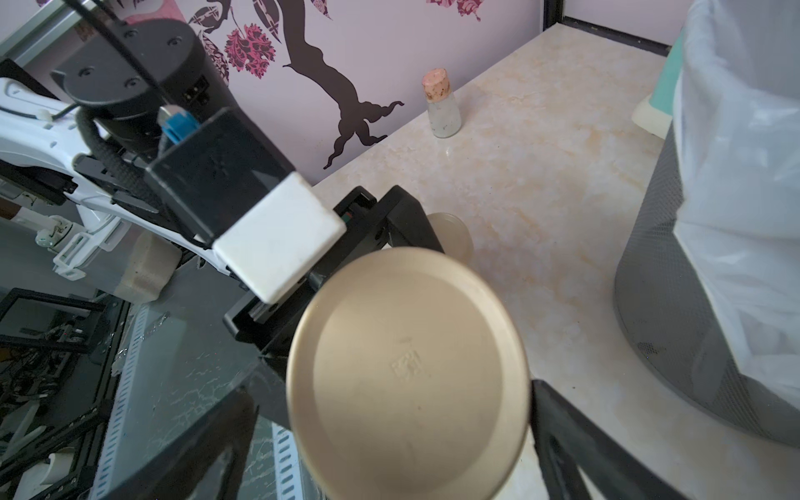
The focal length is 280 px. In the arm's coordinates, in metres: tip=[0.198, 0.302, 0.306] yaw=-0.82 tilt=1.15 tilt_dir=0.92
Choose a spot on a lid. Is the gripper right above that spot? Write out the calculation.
Lid: pixel (406, 372)
Going straight down, the gripper lands at: (391, 400)
Error right in the image: about 0.007 m
Error up in the image: about 0.007 m
Image right, in the arm's axes = (cos(yaw), sin(yaw)) = (cos(-0.82), sin(-0.82)) = (0.682, -0.731)
Image up, in the arm's axes = (-sin(yaw), cos(yaw)) = (0.731, 0.682)
Move = error right * image right + error up * image up = 0.007 * (0.682, -0.731) + 0.007 * (0.731, 0.682) = (0.010, 0.000) m
Goal = tip + move = (0.198, 0.302) + (0.010, 0.000) = (0.208, 0.302) m
Distance to move = sqrt(0.010^2 + 0.000^2) = 0.010 m
Lined up (within 0.02 m)? 0.010 < 0.02, so yes
